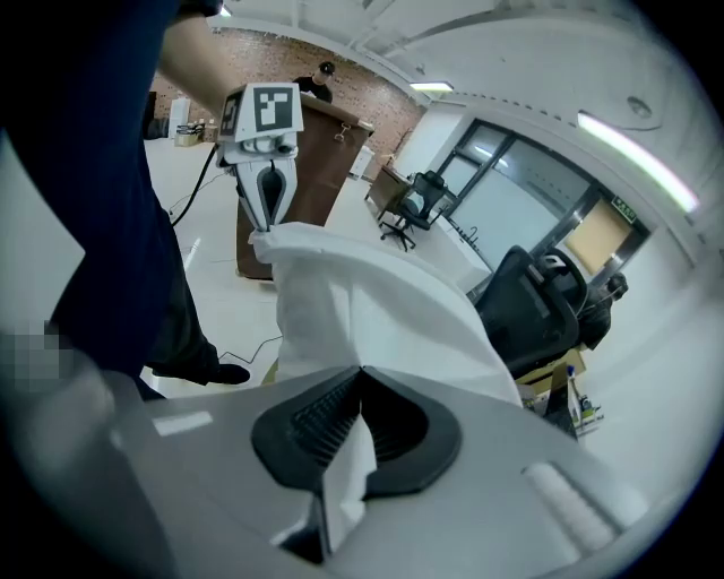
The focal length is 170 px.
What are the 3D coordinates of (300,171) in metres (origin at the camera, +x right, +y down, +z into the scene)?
(-0.237, -0.417, 0.545)

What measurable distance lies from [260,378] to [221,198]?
181.6 centimetres

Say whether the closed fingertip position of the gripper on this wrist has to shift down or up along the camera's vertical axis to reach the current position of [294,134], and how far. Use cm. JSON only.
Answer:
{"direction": "up", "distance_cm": 24.8}

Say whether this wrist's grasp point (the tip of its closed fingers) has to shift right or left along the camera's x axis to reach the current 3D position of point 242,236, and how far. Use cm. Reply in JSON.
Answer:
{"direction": "left", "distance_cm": 54.4}

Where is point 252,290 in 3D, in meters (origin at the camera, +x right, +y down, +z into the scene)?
(-0.736, 0.046, 1.010)

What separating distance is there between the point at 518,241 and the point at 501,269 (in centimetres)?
206.4

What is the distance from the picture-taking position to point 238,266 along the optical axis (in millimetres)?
775

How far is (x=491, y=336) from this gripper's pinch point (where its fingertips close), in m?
0.860

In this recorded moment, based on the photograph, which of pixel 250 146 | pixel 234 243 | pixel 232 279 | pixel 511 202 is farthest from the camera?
pixel 511 202

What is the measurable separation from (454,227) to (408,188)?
49.55 inches

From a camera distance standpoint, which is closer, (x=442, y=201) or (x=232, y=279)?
(x=232, y=279)

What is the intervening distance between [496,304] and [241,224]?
1236 mm

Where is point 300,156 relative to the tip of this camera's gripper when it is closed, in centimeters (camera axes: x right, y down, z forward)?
(-21.9, -50.5, 39.6)

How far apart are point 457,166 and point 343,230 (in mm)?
2842

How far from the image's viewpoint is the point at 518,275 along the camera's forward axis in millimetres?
585

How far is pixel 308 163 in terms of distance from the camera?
20.86 inches

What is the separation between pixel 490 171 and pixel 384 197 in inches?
78.47

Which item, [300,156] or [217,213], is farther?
[217,213]

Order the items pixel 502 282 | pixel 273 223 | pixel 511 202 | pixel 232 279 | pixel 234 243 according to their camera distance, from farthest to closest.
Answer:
pixel 511 202, pixel 234 243, pixel 232 279, pixel 502 282, pixel 273 223

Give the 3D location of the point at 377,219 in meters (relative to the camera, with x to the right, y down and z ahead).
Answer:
(0.223, -1.054, 2.725)

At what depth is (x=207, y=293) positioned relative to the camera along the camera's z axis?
2.742 feet

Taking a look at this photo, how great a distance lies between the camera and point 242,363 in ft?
2.385

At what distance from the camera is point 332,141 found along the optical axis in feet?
1.612

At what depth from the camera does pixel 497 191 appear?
2.175m

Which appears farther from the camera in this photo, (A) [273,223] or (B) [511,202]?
(B) [511,202]

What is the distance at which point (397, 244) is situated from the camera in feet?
8.009

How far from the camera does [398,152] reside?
11.987 ft
